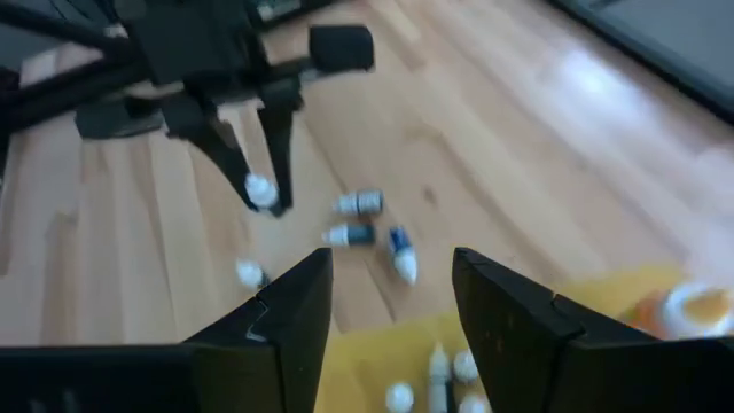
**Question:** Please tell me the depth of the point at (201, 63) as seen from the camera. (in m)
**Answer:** About 0.187 m.

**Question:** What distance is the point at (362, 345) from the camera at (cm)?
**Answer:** I'd estimate 29.5 cm.

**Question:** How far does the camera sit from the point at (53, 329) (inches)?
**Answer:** It's 13.5 in away.

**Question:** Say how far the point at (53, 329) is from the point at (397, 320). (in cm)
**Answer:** Best guess: 31.8 cm.

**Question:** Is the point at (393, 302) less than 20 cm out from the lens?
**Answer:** no

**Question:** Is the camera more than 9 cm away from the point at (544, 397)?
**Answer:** no

